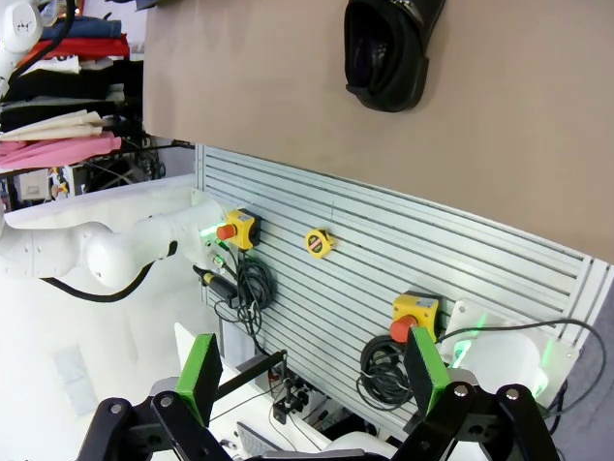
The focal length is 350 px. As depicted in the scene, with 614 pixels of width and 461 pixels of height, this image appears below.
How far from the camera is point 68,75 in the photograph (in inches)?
51.44

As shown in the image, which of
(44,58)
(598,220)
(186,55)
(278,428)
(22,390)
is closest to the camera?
(598,220)

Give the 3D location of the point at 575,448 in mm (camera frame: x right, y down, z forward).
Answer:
(1285, 1033, 1070)

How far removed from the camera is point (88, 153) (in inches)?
63.41

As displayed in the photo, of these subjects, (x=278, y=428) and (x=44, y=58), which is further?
(x=44, y=58)

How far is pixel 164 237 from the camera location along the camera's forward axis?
848 millimetres

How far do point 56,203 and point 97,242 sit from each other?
4.562ft

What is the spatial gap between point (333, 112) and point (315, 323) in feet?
1.731

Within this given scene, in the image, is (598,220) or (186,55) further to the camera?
(186,55)

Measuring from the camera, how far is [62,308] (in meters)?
1.651

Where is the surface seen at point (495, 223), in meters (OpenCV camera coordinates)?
(0.293, -0.012, 0.495)

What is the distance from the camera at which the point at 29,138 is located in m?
1.293

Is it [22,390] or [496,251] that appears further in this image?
[22,390]

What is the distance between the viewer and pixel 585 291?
1.341ft

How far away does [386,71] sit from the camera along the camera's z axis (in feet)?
1.118

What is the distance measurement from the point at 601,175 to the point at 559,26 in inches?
6.56

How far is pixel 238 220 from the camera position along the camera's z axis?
84.8cm

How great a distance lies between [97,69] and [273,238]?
4.593 feet

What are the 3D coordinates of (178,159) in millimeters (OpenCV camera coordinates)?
(-1094, -610, 2831)

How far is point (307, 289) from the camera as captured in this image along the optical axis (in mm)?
824

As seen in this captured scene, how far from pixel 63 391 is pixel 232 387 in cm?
195.3

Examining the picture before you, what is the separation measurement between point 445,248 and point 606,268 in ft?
0.911

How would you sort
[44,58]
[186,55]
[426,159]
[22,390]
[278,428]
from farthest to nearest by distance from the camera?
1. [22,390]
2. [44,58]
3. [278,428]
4. [186,55]
5. [426,159]
